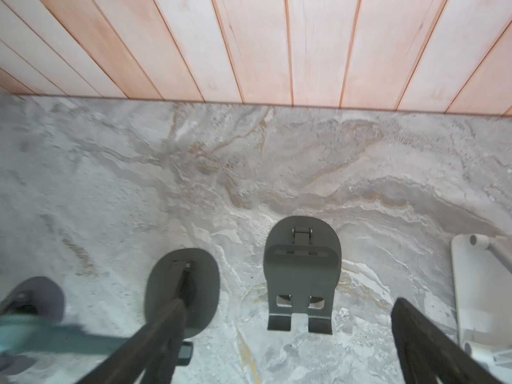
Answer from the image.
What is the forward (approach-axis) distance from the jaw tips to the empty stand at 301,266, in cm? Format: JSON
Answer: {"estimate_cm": 6.5}
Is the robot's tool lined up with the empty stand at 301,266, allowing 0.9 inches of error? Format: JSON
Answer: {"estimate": false}
